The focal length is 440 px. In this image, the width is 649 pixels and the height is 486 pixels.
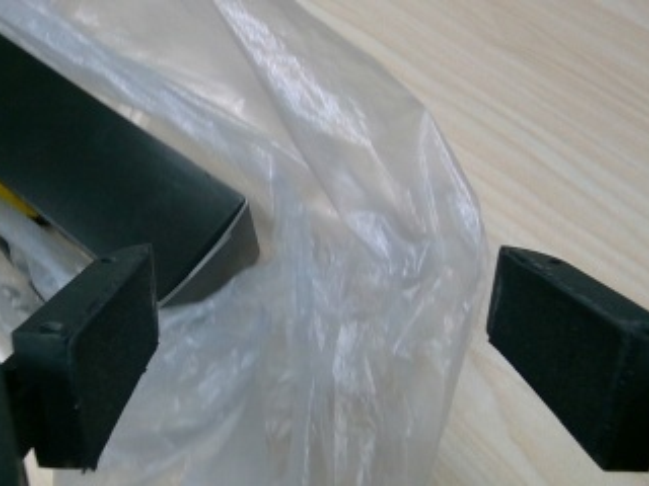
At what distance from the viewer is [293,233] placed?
0.667 feet

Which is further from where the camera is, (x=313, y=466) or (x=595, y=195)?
(x=595, y=195)

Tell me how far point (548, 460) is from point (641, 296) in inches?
3.42

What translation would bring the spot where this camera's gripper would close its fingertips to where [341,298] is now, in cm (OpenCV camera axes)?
(0.8, 1.5, 7.2)

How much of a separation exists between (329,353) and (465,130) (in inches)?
5.49

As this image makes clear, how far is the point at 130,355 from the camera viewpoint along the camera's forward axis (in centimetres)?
8.0

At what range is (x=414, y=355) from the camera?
166 millimetres

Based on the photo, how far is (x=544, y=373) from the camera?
3.49 inches

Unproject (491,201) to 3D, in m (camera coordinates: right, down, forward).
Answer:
(0.081, -0.020, 0.224)

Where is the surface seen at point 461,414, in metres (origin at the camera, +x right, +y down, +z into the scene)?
(0.056, 0.071, 0.187)

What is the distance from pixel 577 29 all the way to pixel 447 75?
8.6 cm

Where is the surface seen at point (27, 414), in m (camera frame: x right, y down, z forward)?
(-0.043, 0.025, 0.059)

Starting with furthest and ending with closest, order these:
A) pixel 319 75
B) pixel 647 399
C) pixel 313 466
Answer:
pixel 319 75, pixel 313 466, pixel 647 399

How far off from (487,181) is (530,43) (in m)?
0.097

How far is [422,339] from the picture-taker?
0.543 feet

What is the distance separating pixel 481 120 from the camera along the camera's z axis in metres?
0.241

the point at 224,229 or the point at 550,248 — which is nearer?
the point at 224,229

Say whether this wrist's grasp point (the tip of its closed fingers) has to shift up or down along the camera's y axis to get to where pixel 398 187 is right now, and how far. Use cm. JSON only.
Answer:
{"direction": "up", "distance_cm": 3.6}

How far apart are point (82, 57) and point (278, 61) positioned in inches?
4.40

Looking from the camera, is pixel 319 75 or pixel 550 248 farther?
pixel 319 75

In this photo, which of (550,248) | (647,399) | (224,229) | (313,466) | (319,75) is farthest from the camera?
(319,75)

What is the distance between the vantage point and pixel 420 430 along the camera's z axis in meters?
0.181

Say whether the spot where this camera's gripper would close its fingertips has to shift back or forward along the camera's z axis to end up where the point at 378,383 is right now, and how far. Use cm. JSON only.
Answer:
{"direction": "forward", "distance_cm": 5.6}

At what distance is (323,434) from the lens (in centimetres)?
17.7

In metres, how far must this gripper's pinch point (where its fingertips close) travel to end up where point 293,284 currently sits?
0.080

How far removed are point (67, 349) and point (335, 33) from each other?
0.243m

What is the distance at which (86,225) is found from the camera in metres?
0.146
